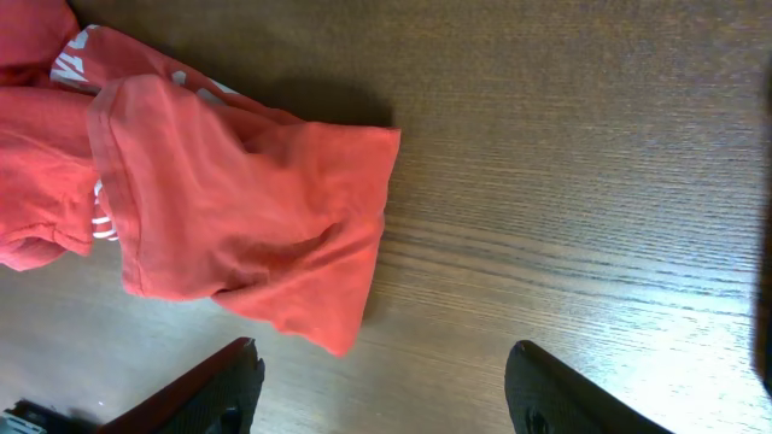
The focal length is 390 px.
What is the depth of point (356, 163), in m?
0.208
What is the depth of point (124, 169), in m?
0.226
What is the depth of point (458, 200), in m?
0.232
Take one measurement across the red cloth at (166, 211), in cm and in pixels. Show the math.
True size ≈ 14.4 cm
Edges: (144, 295), (203, 76)
Apparent size = √((203 - 144)² + (295 - 76)²) = 227 px
